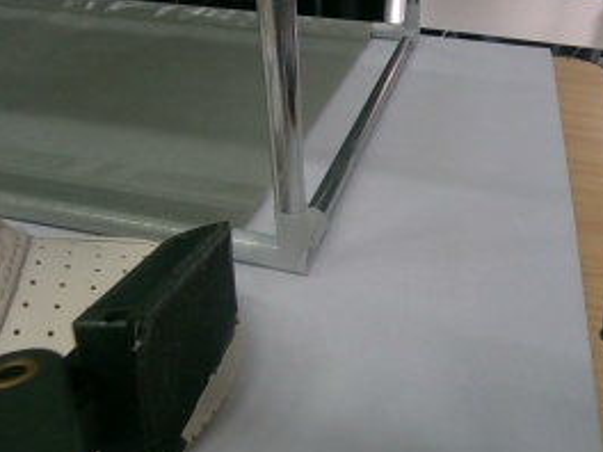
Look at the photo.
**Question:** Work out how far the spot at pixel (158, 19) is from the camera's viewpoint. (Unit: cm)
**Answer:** 42.0

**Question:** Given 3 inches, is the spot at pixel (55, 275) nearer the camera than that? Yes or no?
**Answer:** No

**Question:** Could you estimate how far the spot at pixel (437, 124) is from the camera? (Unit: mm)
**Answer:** 267

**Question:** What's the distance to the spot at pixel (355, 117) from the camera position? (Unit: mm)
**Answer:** 277

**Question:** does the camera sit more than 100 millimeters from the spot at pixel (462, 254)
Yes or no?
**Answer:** Yes

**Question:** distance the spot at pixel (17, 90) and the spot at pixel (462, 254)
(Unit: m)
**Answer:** 0.276

